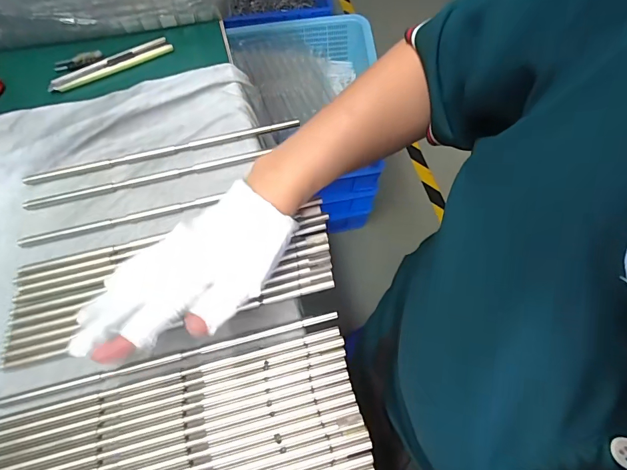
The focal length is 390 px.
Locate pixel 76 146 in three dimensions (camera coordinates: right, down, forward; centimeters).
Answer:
(-22.2, -8.3, 37.0)

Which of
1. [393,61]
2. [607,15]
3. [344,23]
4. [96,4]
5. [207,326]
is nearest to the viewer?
[607,15]

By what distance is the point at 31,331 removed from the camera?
30.5 centimetres

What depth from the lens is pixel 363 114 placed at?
30.4 cm

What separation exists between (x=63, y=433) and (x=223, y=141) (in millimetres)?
266

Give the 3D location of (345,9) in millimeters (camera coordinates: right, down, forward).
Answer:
(119, -843, 1478)

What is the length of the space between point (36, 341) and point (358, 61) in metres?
0.792

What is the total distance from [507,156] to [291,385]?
0.211m

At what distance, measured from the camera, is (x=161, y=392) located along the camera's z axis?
290 mm

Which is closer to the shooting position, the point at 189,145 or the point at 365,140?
the point at 365,140

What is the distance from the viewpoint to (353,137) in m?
0.304

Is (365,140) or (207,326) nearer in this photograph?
(207,326)

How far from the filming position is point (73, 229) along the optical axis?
339 millimetres

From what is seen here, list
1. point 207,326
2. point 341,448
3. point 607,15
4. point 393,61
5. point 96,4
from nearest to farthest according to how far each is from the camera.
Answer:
point 607,15, point 207,326, point 341,448, point 393,61, point 96,4

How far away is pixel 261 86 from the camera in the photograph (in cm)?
75.5

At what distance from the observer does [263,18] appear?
1183 millimetres

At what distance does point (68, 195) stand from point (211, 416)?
23.1 cm

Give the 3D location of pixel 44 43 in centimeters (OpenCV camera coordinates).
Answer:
(-28.6, -20.3, 42.0)

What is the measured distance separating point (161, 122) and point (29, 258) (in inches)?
6.60

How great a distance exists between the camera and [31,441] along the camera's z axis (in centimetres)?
27.7

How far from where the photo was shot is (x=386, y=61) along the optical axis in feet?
1.015

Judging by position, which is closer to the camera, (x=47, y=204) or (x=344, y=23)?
(x=47, y=204)

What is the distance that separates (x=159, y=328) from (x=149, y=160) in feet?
0.617
